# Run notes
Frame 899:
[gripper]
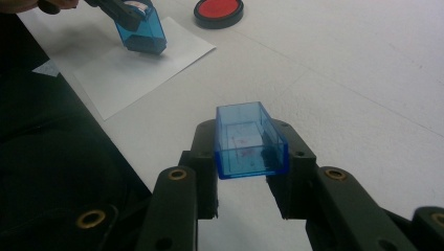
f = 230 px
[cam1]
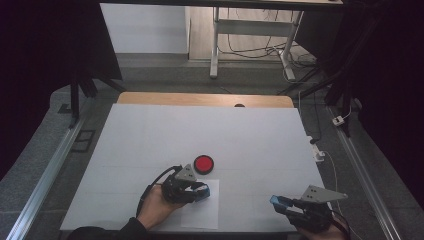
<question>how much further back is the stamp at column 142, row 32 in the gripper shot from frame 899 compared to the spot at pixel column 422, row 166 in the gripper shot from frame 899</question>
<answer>3.0in</answer>
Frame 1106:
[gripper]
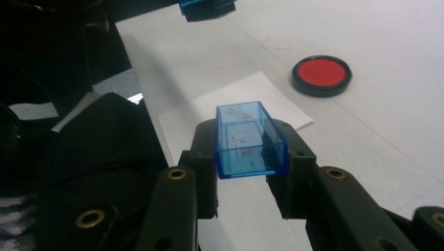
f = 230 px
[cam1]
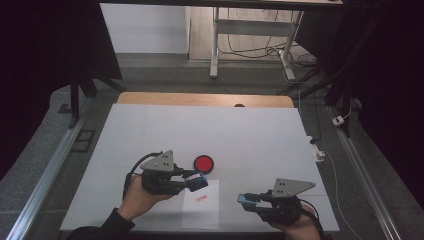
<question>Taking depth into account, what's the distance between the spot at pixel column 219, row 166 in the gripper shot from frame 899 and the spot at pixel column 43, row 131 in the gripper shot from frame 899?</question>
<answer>10.7in</answer>
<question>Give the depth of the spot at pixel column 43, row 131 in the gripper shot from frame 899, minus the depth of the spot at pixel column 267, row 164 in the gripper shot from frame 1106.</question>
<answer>7.2in</answer>
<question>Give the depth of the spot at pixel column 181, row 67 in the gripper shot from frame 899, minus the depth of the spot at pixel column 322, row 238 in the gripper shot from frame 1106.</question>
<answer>8.1in</answer>
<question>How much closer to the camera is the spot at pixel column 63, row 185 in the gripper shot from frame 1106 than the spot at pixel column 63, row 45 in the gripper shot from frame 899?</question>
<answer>3.2in</answer>
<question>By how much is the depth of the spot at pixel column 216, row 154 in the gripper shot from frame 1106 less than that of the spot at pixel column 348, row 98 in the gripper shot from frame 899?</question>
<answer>5.4in</answer>
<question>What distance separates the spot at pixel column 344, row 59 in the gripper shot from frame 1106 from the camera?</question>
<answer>12.2in</answer>
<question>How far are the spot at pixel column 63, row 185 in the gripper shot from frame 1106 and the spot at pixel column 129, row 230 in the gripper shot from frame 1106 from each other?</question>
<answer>9.3in</answer>
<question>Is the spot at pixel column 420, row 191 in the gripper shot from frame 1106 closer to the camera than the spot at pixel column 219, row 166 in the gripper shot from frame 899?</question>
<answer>no</answer>
